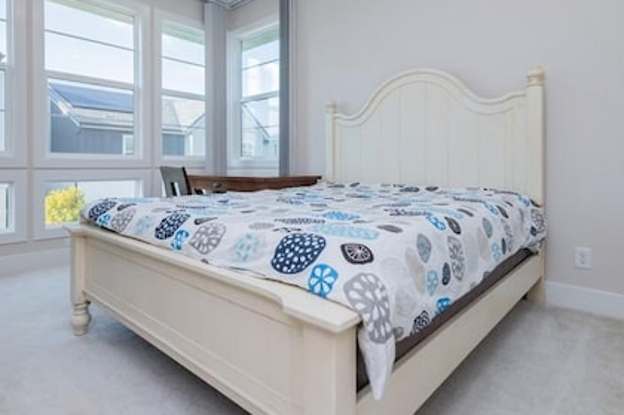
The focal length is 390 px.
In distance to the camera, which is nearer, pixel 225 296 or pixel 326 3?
pixel 225 296

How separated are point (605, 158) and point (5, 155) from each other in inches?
160

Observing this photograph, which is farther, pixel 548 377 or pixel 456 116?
pixel 456 116

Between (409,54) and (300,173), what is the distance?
1.48 metres

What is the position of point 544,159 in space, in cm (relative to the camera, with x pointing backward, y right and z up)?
(-251, 137, 31)

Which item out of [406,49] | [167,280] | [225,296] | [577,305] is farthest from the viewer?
[406,49]

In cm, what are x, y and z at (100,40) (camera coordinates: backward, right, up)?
(-336, -205, 161)

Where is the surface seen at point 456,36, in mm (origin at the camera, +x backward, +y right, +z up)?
(-2776, 1004, 1223)

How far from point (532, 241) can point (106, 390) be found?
215 cm

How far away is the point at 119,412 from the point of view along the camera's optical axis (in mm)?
1335

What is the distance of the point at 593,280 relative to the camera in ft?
8.10

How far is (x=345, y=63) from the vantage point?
341 cm

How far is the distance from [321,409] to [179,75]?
3.94 m

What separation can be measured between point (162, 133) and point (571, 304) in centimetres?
361

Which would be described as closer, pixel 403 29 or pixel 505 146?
pixel 505 146

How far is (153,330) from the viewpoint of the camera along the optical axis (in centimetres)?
153

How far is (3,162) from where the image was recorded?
2.75m

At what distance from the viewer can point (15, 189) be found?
285 centimetres

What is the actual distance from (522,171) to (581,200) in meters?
0.34

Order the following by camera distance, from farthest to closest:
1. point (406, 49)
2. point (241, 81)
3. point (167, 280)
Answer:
1. point (241, 81)
2. point (406, 49)
3. point (167, 280)

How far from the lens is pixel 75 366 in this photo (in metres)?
1.59

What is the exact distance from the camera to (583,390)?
164cm

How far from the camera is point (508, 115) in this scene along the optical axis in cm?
253
